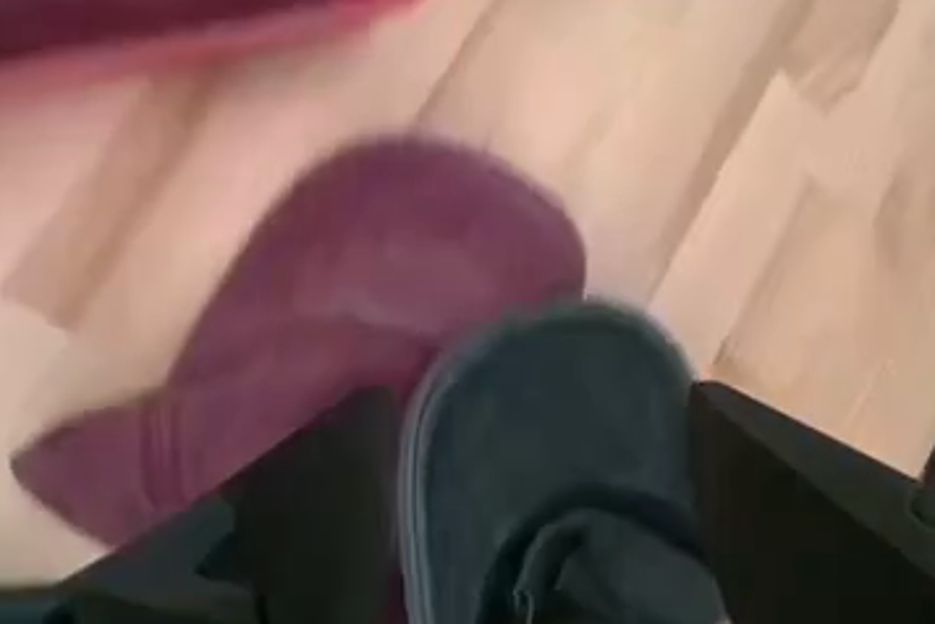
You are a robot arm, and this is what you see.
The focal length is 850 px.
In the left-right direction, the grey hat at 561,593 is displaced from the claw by 1.1 in to the right.
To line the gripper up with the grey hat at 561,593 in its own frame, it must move 7.3 in down.
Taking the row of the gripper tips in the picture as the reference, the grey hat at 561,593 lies below it.
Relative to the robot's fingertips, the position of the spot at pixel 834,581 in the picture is lower.
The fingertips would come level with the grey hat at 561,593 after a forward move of 7.3 in.
